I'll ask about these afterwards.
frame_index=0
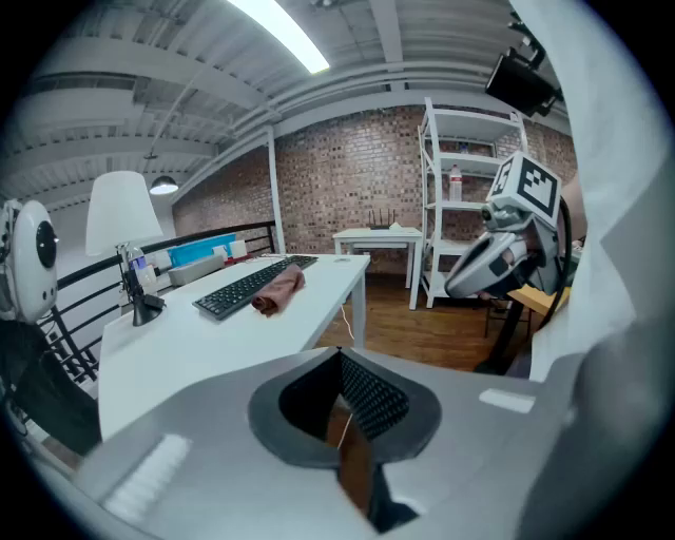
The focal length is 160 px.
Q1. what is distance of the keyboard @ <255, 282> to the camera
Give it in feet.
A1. 1.3

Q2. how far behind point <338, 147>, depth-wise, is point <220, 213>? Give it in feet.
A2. 3.8

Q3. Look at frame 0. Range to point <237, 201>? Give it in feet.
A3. 9.1

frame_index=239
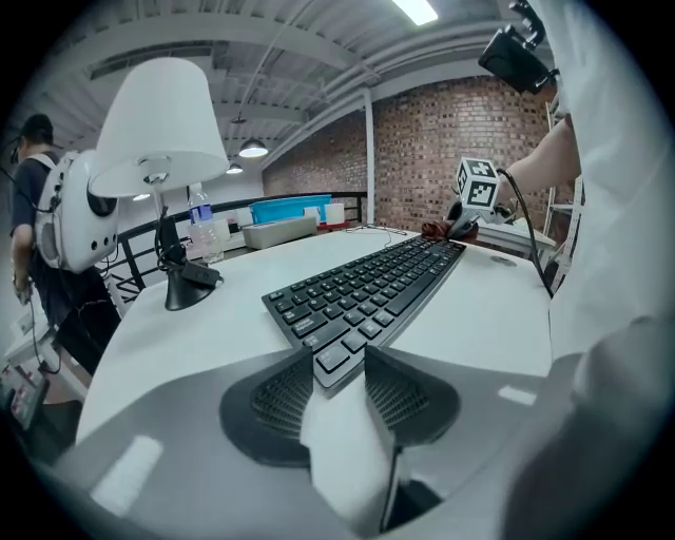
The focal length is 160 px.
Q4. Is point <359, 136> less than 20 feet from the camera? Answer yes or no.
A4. Yes

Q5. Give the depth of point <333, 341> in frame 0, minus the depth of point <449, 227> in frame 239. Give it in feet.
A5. 3.1

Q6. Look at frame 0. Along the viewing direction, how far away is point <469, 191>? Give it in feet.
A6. 4.8

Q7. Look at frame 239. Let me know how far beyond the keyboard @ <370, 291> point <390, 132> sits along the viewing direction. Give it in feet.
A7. 5.0

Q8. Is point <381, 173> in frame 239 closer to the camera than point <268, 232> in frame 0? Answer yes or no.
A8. Yes

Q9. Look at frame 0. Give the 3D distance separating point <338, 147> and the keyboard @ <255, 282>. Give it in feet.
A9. 7.5

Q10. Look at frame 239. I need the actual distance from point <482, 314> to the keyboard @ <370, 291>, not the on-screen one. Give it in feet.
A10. 0.5

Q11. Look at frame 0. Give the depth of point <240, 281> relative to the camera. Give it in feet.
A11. 1.4

